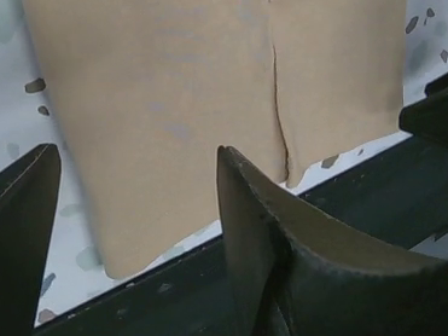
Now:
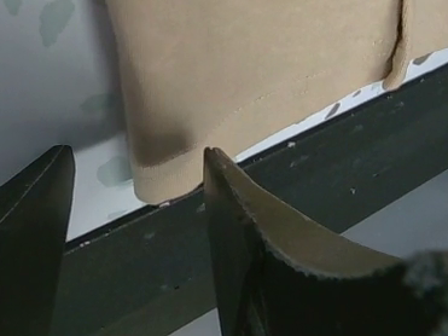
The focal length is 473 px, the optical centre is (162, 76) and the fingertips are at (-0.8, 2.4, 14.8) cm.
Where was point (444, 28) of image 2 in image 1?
[334, 139]
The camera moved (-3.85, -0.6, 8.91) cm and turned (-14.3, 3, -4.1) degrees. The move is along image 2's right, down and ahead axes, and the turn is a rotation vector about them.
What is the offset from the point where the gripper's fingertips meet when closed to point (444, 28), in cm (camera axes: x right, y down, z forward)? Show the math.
Match in image 1: (334, 139)
Lens distortion: small
Without the rotation = (334, 139) rotated by (14.3, -3, 4.1) degrees = (305, 31)
Disparity in x = 305 − 444 = -139 px
Pixels from centre = 305 − 162 = 143 px
Depth = (focal length × move right − pixels from centre × move ahead) / disparity = (473 × (-3.85) − 143 × 8.91) / (-139) = (-1821.05 − 1274.13) / (-139) = -3095.18 / (-139) = 22.3 cm
Right of the camera ≈ 13.5 cm
Down from the camera ≈ -2.3 cm
From the fingertips = (right, down, depth) − fingertips = (13.5, -2.3, 22.3) − (-0.8, 2.4, 14.8) = (14.3, -4.7, 7.5) cm
Between the fingers? no
